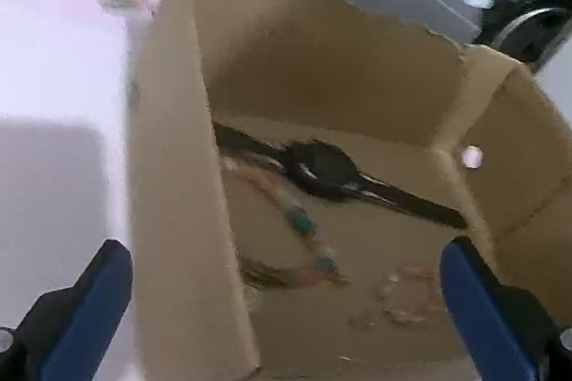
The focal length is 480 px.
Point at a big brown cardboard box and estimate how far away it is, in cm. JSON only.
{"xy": [247, 50], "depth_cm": 29.2}
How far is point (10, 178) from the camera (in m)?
0.224
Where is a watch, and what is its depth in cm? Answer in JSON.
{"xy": [317, 166], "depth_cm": 30.2}
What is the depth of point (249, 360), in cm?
10.0
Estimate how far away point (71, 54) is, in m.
0.311
